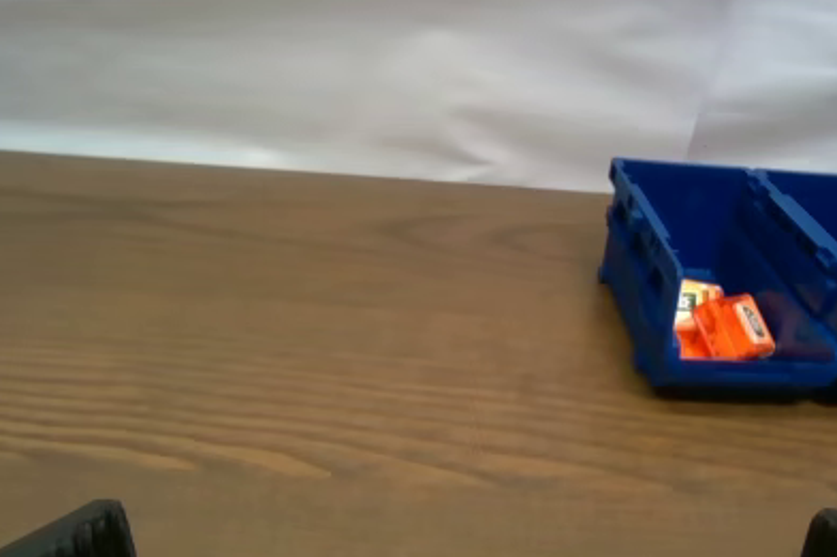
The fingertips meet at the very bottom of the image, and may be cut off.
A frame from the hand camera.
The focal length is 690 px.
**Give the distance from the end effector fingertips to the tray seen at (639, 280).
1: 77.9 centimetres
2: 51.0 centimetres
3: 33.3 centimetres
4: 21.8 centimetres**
3: 33.3 centimetres

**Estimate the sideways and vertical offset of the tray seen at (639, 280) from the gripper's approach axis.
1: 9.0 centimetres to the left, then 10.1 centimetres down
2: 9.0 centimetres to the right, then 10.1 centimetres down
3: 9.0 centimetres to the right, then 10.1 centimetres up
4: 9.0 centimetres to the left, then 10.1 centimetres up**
2: 9.0 centimetres to the right, then 10.1 centimetres down

